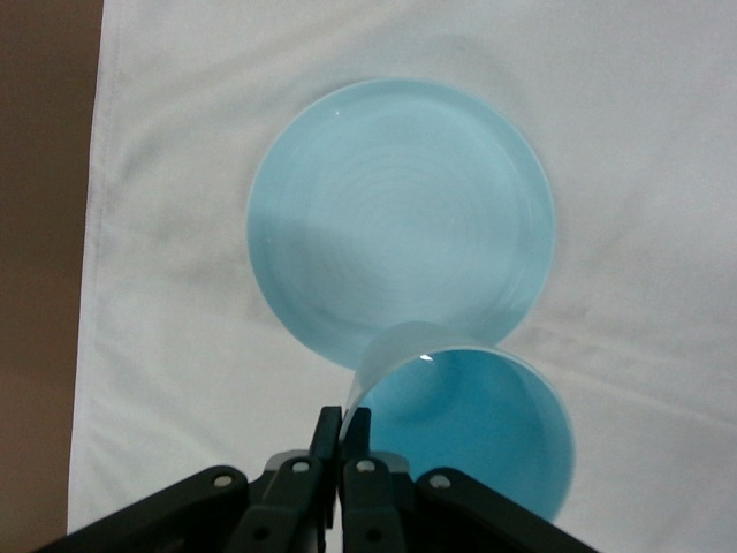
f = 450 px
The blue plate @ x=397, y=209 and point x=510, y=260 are 78mm apart.
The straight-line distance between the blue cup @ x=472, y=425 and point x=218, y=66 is 242mm.
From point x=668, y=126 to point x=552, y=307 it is 123mm.
